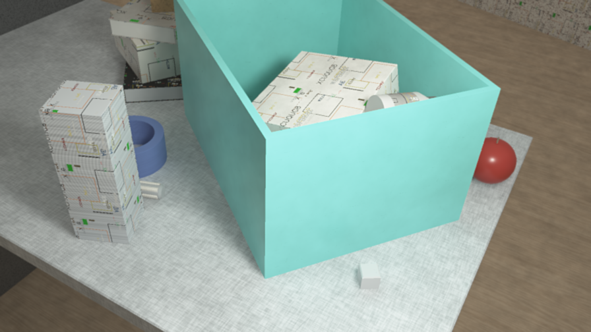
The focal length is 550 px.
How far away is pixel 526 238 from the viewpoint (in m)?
1.688

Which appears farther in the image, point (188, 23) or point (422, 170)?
point (188, 23)

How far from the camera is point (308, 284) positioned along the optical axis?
27.30 inches

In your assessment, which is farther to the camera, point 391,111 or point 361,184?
point 361,184

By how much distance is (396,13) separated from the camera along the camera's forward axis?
0.819 meters

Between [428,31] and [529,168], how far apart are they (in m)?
1.111

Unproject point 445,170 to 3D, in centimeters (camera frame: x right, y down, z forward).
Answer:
(19.4, 0.6, 71.2)

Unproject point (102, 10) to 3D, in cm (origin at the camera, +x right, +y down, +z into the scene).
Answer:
(-45.8, -37.0, 130.6)

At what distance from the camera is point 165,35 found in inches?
37.60

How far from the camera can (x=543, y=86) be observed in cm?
242.3

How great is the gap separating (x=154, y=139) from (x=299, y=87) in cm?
24.2

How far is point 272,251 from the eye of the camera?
67.0 centimetres

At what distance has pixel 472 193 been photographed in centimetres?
84.3

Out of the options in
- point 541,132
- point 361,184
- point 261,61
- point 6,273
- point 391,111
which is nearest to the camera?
point 391,111

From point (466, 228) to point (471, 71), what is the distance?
0.229 metres

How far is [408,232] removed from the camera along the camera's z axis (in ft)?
2.506

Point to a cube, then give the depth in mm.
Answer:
[369,276], 678 mm

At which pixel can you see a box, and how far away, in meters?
[95,159], 0.645 meters

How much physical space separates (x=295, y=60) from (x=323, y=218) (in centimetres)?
26.7
